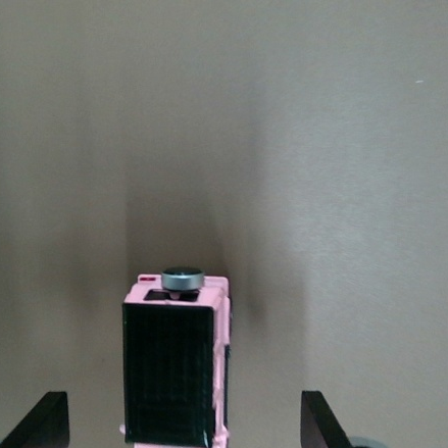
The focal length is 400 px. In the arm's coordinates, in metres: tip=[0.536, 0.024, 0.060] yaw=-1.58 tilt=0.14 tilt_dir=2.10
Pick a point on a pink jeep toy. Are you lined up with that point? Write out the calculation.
Pink jeep toy: at (177, 310)
Spot straight below the gripper: (185, 398)
Offset right in the image: about -0.002 m
Offset up in the image: about 0.038 m
Image right, in the arm's axes = (cos(yaw), sin(yaw)) = (cos(-1.58), sin(-1.58)) = (-0.009, -1.000)
Image up, in the arm's axes = (-sin(yaw), cos(yaw)) = (1.000, -0.009)
Move = offset right * image right + offset up * image up = -0.002 * (-0.009, -1.000) + 0.038 * (1.000, -0.009) = (0.038, 0.002) m
Target = tip + move = (0.536, 0.024) + (0.038, 0.002) = (0.574, 0.026) m
Length of the move = sqrt(0.038^2 + 0.002^2) = 0.038 m
Lined up (within 0.02 m)? 0.038 >= 0.02, so no
